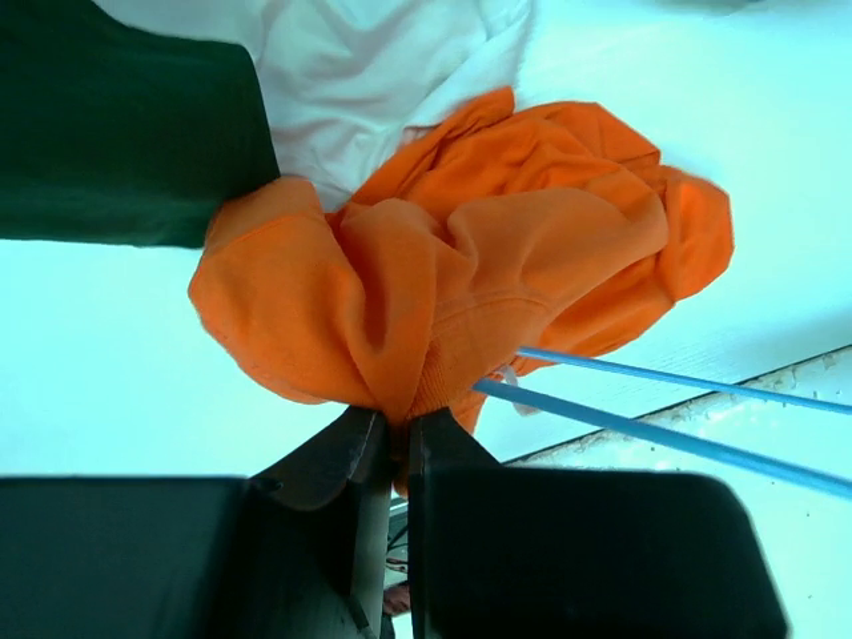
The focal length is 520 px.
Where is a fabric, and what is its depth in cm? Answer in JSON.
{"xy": [135, 129], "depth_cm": 22.1}
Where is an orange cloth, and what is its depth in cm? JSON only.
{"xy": [507, 269], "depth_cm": 18.2}
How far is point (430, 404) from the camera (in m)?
0.121
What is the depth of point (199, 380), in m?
0.437
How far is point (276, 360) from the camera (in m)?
0.144
